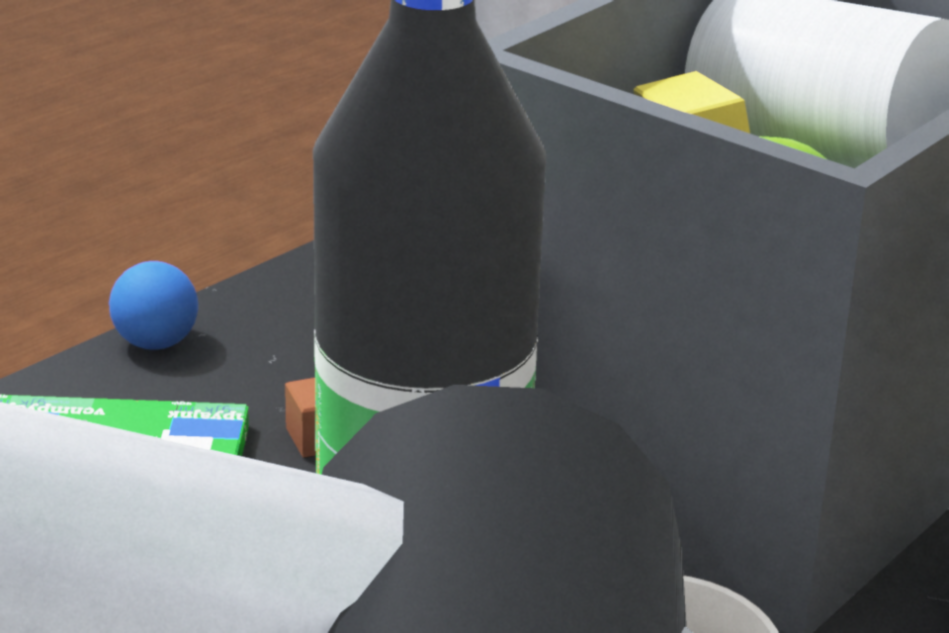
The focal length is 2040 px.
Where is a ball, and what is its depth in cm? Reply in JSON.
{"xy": [153, 305], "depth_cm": 106.2}
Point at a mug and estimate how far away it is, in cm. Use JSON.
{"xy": [826, 71], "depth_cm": 95.5}
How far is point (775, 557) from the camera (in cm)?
88.4
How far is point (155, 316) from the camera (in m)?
1.063
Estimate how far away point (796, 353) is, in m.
0.835
